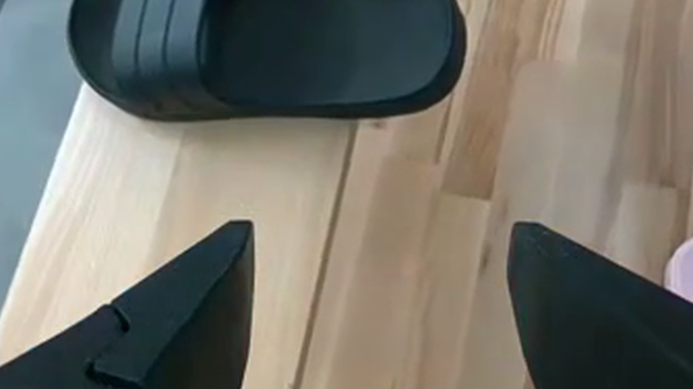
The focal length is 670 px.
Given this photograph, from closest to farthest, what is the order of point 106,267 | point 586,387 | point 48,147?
point 586,387 → point 106,267 → point 48,147

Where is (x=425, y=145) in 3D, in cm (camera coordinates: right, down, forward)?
(6.3, -4.0, 54.2)

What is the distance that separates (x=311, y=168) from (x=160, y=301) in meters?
0.326

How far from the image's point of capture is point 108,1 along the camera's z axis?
0.420 m

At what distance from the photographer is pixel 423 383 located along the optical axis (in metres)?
0.494

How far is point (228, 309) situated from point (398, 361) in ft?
1.421

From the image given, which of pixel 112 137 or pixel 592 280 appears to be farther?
pixel 112 137

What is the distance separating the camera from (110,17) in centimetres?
41.4

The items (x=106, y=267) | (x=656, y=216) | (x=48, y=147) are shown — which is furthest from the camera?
(x=48, y=147)

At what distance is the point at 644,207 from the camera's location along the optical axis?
0.485 meters

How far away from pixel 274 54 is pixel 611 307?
1.063 feet

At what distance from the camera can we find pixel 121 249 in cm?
42.1

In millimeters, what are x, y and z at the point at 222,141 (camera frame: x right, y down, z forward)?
(-79, -34, 423)

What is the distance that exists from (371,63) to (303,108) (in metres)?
0.045

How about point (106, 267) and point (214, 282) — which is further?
point (106, 267)

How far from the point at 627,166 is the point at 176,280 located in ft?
1.552

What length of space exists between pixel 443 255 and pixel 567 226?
9.3 centimetres

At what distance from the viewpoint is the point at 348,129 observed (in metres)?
0.402

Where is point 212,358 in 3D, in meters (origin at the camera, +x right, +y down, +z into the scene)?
(-0.016, 0.019, 0.080)

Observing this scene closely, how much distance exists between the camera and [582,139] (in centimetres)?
51.1

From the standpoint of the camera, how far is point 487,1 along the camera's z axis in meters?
0.564

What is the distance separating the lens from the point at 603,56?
52.3cm
